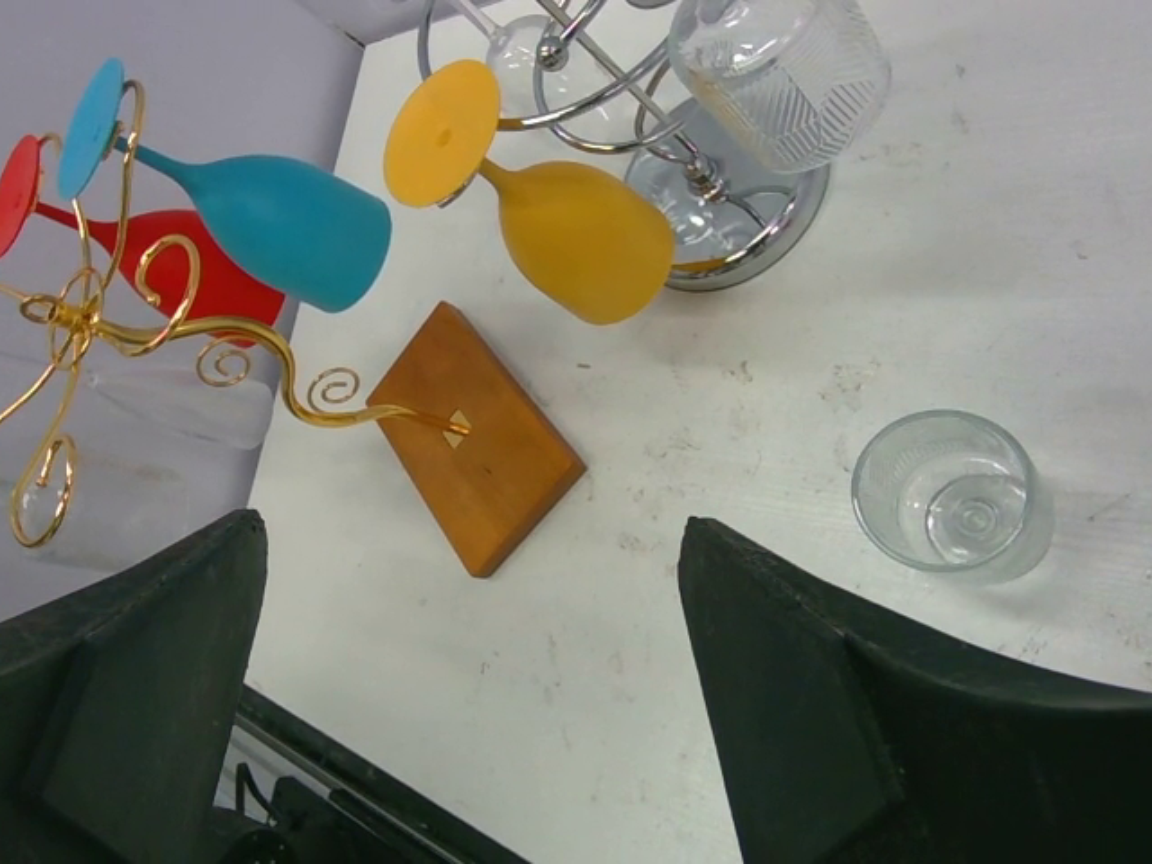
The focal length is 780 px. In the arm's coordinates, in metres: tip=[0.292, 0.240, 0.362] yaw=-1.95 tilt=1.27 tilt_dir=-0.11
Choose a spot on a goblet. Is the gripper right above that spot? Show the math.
Goblet: at (584, 233)
Going straight down, the gripper lands at: (917, 617)
Error right in the image ≈ -0.104 m
Error up in the image ≈ 0.203 m
Image right, in the arm's axes = (cos(yaw), sin(yaw)) = (cos(-1.95), sin(-1.95)) = (-0.370, -0.929)
Image up, in the arm's axes = (-sin(yaw), cos(yaw)) = (0.929, -0.370)
Move = error right · image right + error up · image up = -0.104 · (-0.370, -0.929) + 0.203 · (0.929, -0.370) = (0.227, 0.022) m
New position = tip + move = (0.292, 0.240) + (0.227, 0.022) = (0.519, 0.262) m
Distance to move = √(0.227² + 0.022²) = 0.228 m
Lined up (within 0.02 m)? 0.228 ≥ 0.02, so no
